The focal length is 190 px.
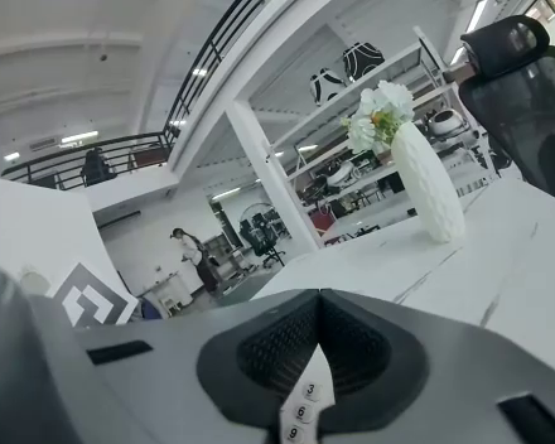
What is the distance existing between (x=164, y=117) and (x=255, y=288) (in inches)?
280.98

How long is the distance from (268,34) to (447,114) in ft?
6.397

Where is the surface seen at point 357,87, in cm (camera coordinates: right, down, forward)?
(67.7, -121.0, 133.5)

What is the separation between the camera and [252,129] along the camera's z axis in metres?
2.200

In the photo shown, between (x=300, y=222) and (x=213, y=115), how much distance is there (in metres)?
1.921

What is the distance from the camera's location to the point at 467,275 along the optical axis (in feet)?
0.512

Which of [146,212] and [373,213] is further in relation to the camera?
[146,212]

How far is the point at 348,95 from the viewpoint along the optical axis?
4.738ft

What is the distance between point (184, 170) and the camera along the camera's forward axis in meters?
3.598

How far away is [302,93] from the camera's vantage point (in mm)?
3096

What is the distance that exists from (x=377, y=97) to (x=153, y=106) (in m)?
8.044

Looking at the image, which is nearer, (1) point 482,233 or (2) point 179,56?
(1) point 482,233

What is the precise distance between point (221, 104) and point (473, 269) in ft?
9.320

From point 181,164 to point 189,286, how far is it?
9.600ft

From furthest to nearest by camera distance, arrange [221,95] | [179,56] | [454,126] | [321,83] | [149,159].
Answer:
1. [179,56]
2. [149,159]
3. [221,95]
4. [321,83]
5. [454,126]

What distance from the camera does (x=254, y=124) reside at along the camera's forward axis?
2227 mm

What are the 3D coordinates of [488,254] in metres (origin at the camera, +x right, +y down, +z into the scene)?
(0.260, 0.053, 0.149)

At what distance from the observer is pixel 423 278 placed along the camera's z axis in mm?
213

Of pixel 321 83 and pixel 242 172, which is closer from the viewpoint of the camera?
pixel 321 83

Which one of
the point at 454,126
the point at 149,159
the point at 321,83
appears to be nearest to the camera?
the point at 454,126

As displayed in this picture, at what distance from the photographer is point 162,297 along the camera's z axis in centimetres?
413.2

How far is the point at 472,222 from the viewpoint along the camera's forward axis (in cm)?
21.6

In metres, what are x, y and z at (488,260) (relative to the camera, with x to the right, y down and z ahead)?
(0.250, 0.059, 0.143)
